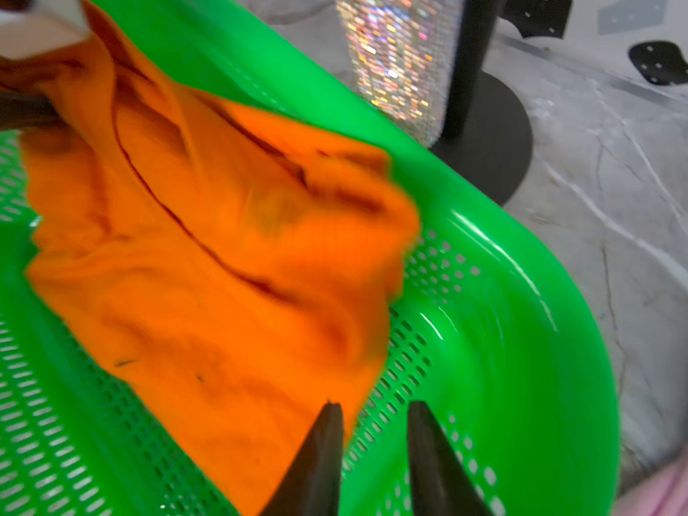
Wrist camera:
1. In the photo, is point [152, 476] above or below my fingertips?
Below
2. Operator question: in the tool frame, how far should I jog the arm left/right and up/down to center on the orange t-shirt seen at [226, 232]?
2.7 inches to the left; 1.3 inches up
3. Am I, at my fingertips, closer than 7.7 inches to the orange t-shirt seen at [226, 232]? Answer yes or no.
Yes
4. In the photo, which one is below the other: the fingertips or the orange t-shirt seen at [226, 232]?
The fingertips
